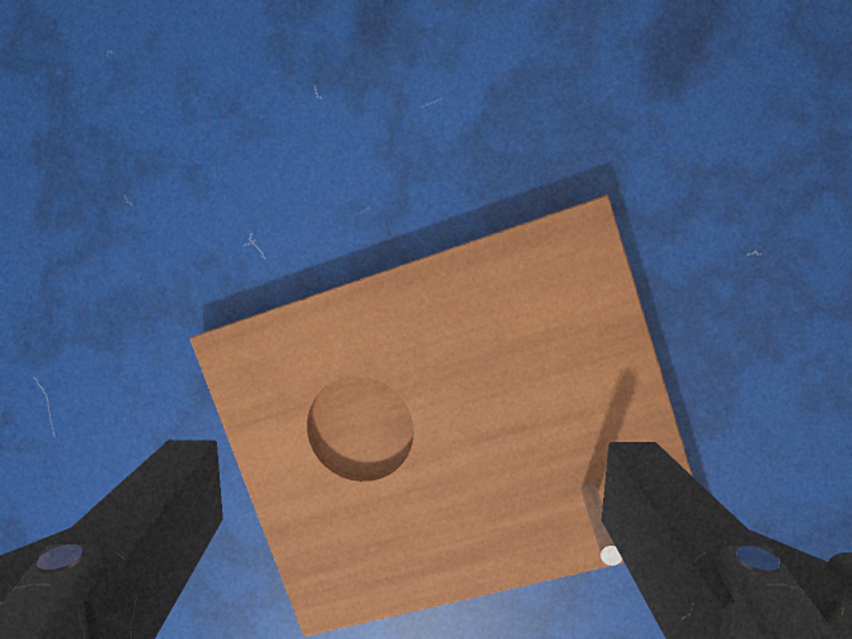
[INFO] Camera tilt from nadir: 11 degrees
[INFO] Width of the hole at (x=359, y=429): 1.5 inches
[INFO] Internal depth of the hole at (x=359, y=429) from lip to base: 0.2 inches
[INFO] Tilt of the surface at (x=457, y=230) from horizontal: 0 degrees
